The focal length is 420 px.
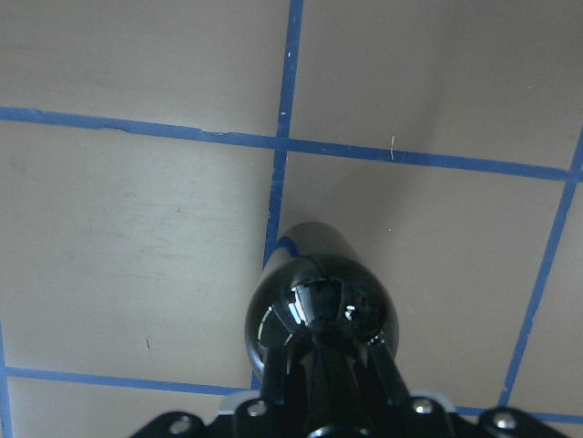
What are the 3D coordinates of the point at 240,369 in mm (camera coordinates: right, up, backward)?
(-51, -142, -396)

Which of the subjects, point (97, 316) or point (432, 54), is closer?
point (432, 54)

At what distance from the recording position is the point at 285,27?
0.31m

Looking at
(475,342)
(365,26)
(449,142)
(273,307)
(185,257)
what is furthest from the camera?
(475,342)

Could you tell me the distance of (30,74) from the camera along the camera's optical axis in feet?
1.05

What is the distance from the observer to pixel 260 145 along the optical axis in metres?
0.34

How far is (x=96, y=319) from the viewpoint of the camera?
1.247 ft

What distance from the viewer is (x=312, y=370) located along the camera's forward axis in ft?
0.49

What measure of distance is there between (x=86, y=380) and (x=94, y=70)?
0.28m

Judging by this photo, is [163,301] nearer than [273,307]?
No

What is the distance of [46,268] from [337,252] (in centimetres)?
27.4

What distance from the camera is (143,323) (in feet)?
1.25

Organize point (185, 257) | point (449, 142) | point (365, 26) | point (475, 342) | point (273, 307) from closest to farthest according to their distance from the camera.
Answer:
point (273, 307) < point (365, 26) < point (449, 142) < point (185, 257) < point (475, 342)

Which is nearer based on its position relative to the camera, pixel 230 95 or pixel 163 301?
pixel 230 95

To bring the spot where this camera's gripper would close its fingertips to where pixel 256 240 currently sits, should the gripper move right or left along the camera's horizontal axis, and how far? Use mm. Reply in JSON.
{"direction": "left", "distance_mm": 45}

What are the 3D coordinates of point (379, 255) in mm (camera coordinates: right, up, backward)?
(73, -33, -365)

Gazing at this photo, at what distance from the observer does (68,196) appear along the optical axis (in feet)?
1.14

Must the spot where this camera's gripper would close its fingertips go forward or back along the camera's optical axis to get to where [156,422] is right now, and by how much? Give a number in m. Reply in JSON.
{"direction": "back", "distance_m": 0.053}

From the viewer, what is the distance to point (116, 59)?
0.32 m

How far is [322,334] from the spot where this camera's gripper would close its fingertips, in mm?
19

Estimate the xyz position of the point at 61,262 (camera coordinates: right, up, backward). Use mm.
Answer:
(-203, -38, -364)

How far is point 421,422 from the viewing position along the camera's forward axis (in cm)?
10.7

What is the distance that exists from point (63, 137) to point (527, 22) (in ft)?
1.21

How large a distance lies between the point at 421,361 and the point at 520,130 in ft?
0.73

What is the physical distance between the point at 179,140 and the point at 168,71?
0.05m

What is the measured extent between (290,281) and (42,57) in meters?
0.27

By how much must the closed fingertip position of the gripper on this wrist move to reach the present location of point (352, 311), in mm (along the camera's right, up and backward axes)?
(14, 16, -31)
